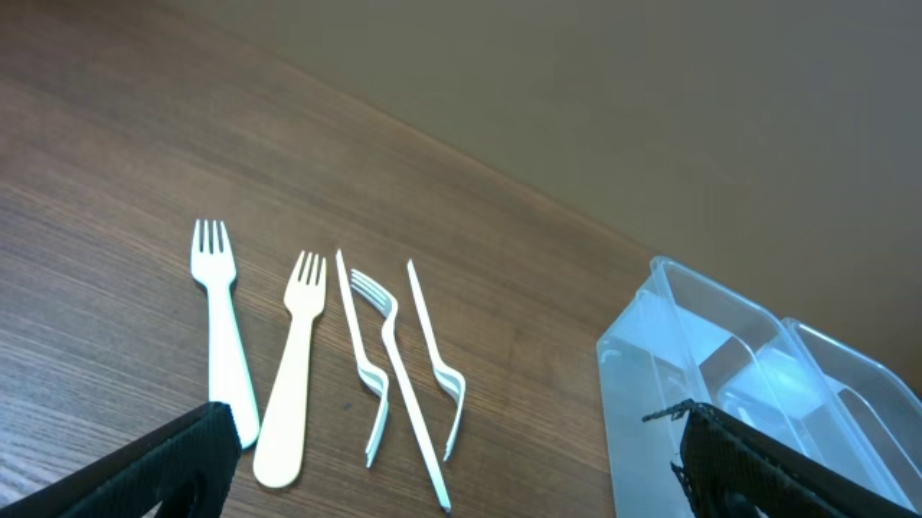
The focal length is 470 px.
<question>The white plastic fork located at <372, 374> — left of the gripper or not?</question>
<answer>Yes.</answer>
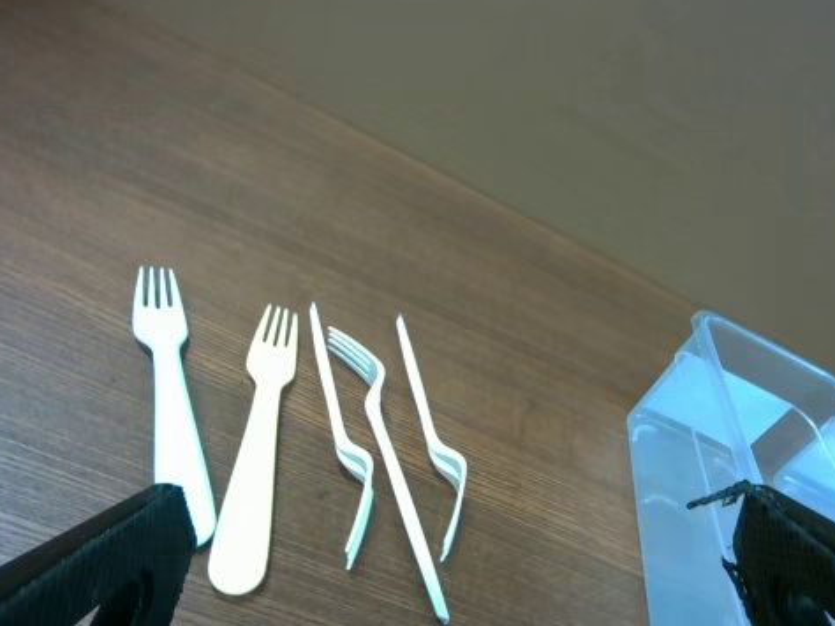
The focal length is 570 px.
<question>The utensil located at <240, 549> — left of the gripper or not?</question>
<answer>Yes.</answer>
